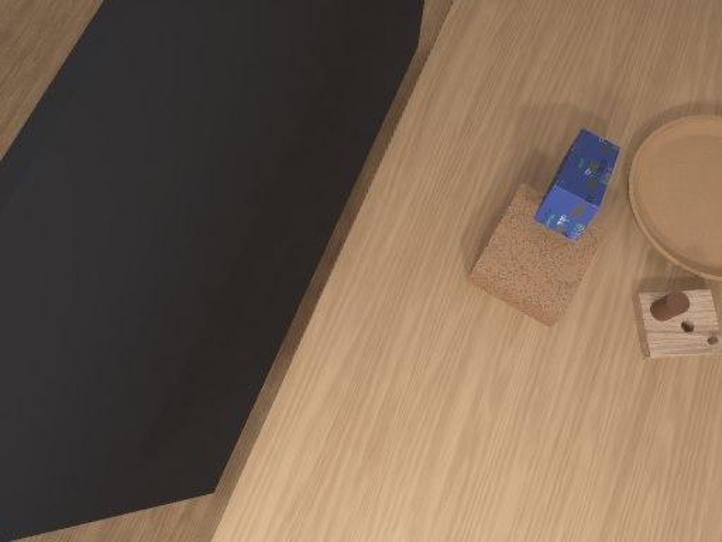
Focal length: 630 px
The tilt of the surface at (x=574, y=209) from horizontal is 60°.
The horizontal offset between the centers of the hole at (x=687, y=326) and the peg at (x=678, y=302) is 28 mm.
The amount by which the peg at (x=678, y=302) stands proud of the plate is 34 mm.
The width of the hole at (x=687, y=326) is 13 mm.
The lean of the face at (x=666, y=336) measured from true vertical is 90°.
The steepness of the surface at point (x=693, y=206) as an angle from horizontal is 0°.
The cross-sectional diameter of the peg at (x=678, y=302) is 22 mm.
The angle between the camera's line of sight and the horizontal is 73°.
